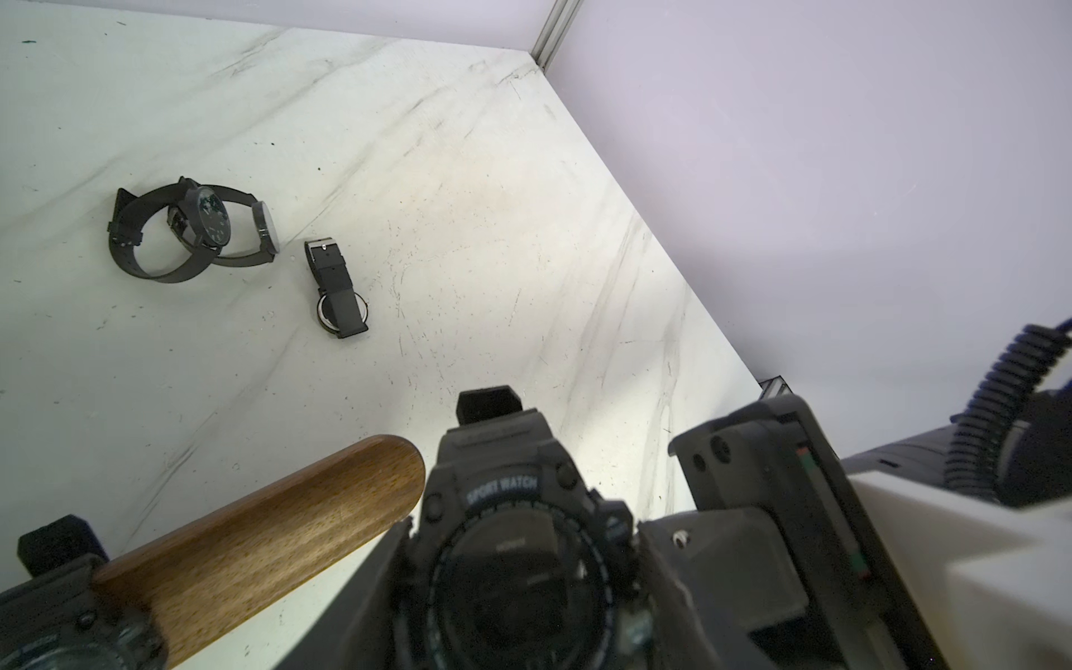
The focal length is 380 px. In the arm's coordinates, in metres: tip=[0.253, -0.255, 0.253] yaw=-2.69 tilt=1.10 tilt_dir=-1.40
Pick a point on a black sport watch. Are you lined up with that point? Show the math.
Black sport watch: at (519, 552)
Going straight down, the gripper lands at: (527, 543)
Error right in the image ≈ -0.010 m
Error up in the image ≈ -0.003 m
Image right, in the arm's axes = (cos(yaw), sin(yaw)) = (cos(-2.69), sin(-2.69)) = (-0.900, -0.436)
Image up, in the arm's axes = (-sin(yaw), cos(yaw)) = (0.436, -0.900)
Move = error right × image right + error up × image up = -0.010 × (-0.900, -0.436) + (-0.003) × (0.436, -0.900) = (0.008, 0.007) m
Goal = tip + move = (0.253, -0.255) + (0.008, 0.007) = (0.261, -0.248) m
Length of the move = √(0.008² + 0.007²) = 0.011 m
Lined up (within 0.02 m)? 0.011 < 0.02, so yes
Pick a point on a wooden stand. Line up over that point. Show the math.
Wooden stand: at (236, 559)
Going straight down, the gripper lands at: (527, 543)
Error right in the image ≈ -0.075 m
Error up in the image ≈ 0.001 m
Image right, in the arm's axes = (cos(yaw), sin(yaw)) = (cos(-2.69), sin(-2.69)) = (-0.900, -0.436)
Image up, in the arm's axes = (-sin(yaw), cos(yaw)) = (0.436, -0.900)
Move = error right × image right + error up × image up = -0.075 × (-0.900, -0.436) + 0.001 × (0.436, -0.900) = (0.068, 0.032) m
Goal = tip + move = (0.253, -0.255) + (0.068, 0.032) = (0.321, -0.223) m
Length of the move = √(0.068² + 0.032²) = 0.075 m
Lined up to begin with (within 0.02 m)? 0.075 ≥ 0.02, so no
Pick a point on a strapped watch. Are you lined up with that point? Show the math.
Strapped watch: at (195, 199)
Going straight down, the gripper lands at: (527, 543)
Error right in the image ≈ -0.169 m
Error up in the image ≈ 0.204 m
Image right, in the arm's axes = (cos(yaw), sin(yaw)) = (cos(-2.69), sin(-2.69)) = (-0.900, -0.436)
Image up, in the arm's axes = (-sin(yaw), cos(yaw)) = (0.436, -0.900)
Move = error right × image right + error up × image up = -0.169 × (-0.900, -0.436) + 0.204 × (0.436, -0.900) = (0.241, -0.110) m
Goal = tip + move = (0.253, -0.255) + (0.241, -0.110) = (0.494, -0.365) m
Length of the move = √(0.241² + (-0.110)²) = 0.265 m
Lined up (within 0.02 m)? 0.265 ≥ 0.02, so no
